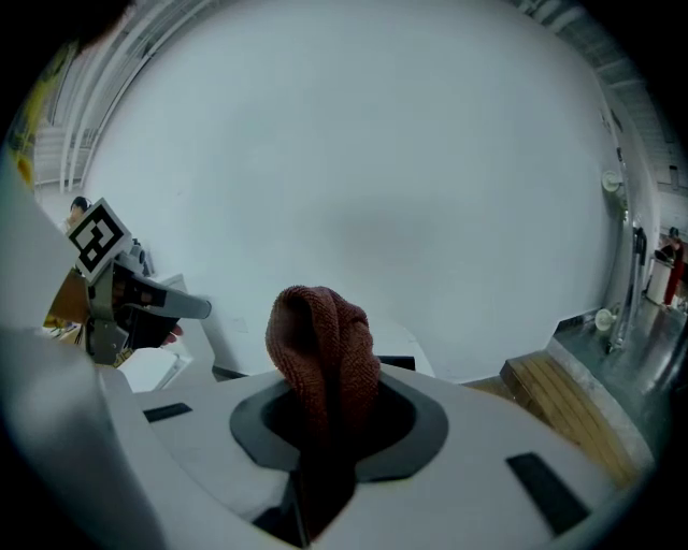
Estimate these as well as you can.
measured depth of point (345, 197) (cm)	44.0
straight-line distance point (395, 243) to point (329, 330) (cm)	44.2
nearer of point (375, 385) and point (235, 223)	point (375, 385)
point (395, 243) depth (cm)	46.7
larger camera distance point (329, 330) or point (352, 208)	point (352, 208)
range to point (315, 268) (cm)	52.0
